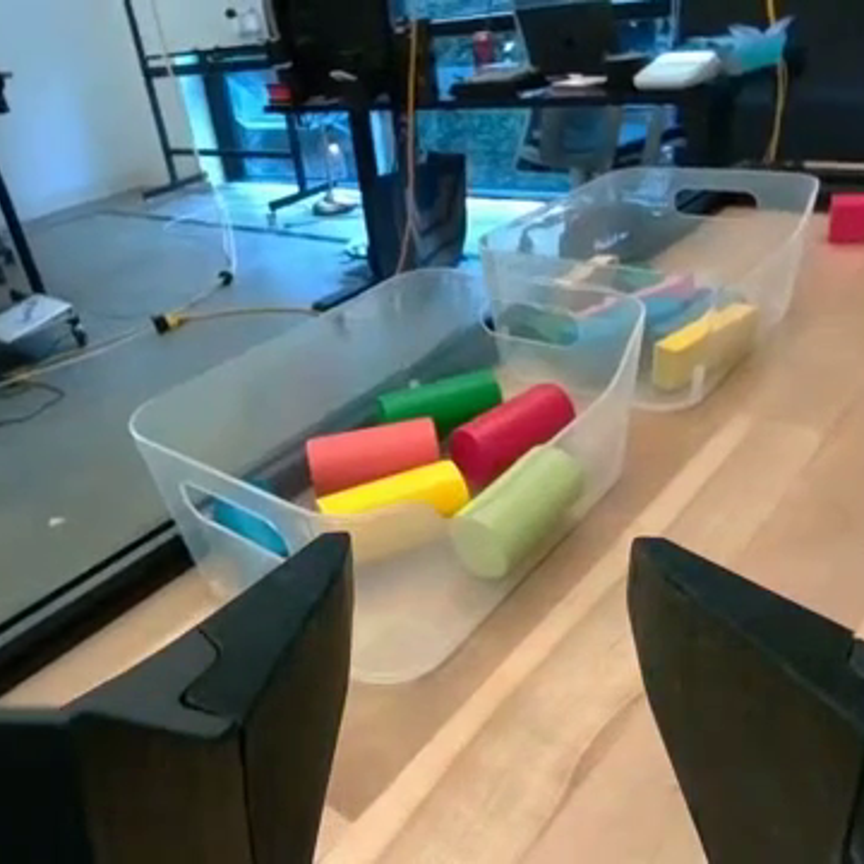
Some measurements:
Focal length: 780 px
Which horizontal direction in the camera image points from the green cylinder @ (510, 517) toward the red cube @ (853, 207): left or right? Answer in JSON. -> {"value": "right"}
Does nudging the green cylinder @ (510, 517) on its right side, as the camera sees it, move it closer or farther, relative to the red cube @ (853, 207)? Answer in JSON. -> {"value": "farther"}
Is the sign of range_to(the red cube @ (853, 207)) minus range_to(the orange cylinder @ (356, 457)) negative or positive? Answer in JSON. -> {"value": "positive"}
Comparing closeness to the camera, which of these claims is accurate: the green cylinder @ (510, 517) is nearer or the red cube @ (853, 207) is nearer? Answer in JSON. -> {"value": "the green cylinder is nearer"}
